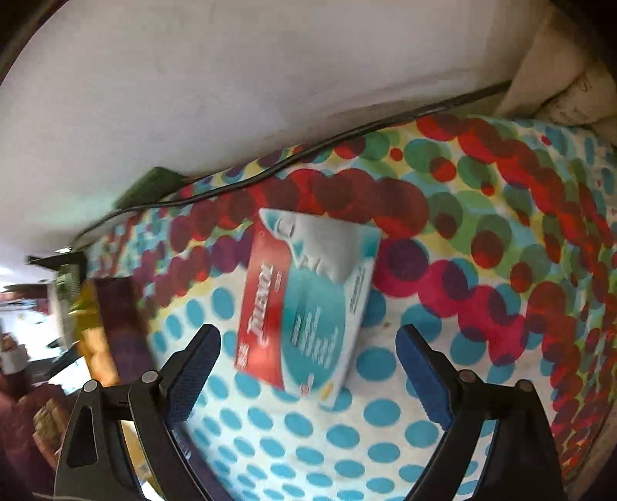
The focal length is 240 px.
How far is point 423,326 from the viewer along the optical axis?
0.12 metres

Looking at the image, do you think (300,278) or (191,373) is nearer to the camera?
(191,373)

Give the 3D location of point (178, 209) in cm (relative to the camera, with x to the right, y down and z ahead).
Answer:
(-11.5, -4.4, 18.6)

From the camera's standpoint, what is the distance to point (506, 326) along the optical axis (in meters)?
0.10

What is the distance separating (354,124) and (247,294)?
0.409ft

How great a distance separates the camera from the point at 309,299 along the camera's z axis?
11.8 cm

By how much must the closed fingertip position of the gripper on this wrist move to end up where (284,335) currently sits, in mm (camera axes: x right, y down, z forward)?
(-13, 5, -7)

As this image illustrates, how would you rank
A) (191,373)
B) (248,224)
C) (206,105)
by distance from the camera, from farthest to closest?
(248,224) > (206,105) > (191,373)

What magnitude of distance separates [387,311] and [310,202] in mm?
78

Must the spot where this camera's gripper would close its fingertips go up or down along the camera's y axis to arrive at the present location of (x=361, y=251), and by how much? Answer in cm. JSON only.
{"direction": "up", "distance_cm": 4.0}

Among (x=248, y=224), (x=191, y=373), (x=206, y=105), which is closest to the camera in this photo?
(x=191, y=373)

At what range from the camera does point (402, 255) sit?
0.12 m

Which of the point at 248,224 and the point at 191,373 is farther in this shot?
the point at 248,224

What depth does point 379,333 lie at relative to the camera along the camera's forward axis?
12.3 centimetres

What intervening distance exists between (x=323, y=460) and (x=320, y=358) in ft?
0.34

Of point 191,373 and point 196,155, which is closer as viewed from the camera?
point 191,373

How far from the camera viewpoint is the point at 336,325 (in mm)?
114

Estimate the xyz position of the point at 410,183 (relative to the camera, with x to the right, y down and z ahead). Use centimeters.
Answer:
(5.7, -4.2, 11.9)

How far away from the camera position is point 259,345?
12.8 cm

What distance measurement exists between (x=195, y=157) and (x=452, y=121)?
0.19 metres

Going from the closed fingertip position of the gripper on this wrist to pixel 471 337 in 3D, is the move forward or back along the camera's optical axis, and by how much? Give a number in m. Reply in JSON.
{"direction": "back", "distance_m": 0.025}

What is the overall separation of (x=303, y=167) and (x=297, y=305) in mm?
85

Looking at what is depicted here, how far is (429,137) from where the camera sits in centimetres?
11.3

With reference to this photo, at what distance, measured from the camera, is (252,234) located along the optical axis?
156mm

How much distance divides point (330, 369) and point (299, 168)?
0.12 meters

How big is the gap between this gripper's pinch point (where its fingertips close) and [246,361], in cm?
4.7

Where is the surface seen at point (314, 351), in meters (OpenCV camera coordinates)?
(0.003, 0.049, 0.118)
